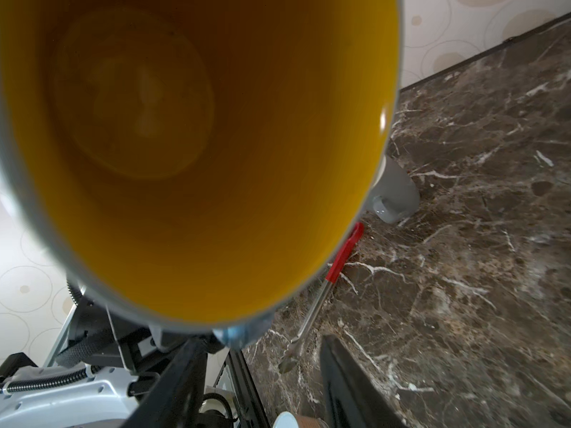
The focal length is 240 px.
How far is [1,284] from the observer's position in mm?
482

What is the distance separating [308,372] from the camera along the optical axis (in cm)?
43.9

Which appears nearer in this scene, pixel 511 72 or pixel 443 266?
pixel 443 266

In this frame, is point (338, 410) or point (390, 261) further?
point (390, 261)

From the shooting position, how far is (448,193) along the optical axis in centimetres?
37.0

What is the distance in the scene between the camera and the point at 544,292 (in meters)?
0.250

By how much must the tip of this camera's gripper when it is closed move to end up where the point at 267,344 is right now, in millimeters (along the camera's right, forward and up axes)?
(-35, 484, -244)

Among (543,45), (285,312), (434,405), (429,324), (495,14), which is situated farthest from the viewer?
(285,312)

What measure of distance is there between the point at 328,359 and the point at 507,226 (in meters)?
0.315

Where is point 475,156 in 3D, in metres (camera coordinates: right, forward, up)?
(0.263, 0.361, 0.076)

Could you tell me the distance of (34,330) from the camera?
1.687 ft

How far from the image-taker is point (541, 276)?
256 mm

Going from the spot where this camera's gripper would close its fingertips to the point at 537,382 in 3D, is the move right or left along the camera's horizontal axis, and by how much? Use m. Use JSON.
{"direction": "right", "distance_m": 0.225}

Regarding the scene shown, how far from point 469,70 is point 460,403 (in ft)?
1.512

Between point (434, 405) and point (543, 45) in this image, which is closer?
point (434, 405)

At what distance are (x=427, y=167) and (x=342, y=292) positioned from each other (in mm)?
246

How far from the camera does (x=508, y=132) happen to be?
1.114ft

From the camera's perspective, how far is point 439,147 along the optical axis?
41.7cm

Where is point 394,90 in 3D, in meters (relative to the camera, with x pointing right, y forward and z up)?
(0.028, 0.066, 0.031)

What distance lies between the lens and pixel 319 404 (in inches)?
15.42

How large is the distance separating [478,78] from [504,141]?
0.138 metres

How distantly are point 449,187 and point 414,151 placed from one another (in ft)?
0.356

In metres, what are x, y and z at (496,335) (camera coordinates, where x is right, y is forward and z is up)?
(0.210, 0.263, -0.114)

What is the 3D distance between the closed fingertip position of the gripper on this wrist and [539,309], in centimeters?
29.1

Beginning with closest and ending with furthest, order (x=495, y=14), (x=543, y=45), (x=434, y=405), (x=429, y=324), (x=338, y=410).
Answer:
1. (x=338, y=410)
2. (x=434, y=405)
3. (x=429, y=324)
4. (x=543, y=45)
5. (x=495, y=14)

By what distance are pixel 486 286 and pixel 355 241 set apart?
20.7 centimetres

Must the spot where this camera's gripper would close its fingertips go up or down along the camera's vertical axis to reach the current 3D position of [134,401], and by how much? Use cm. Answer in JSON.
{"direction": "down", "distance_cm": 12.9}
